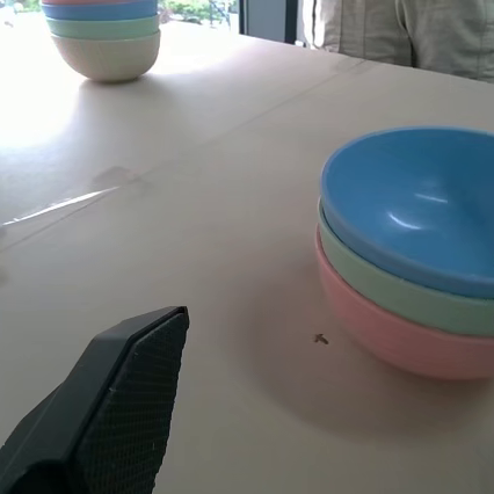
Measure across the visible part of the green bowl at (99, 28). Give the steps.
Physical size ≈ 11.4 cm
Opposite edges: (50, 29), (158, 28)
Size in the image = √((158 − 50)² + (29 − 28)²) = 108 px
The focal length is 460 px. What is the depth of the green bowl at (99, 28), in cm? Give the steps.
Distance from the camera = focal length × physical size / size in the image = 460 × 11.4 / 108 = 48.6 cm
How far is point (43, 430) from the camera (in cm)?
6.0
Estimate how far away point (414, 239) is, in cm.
27.3
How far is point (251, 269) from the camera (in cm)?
28.8
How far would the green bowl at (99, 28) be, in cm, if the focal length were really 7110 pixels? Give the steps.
Distance from the camera = focal length × physical size / size in the image = 7110 × 11.4 / 108 = 750.5 cm
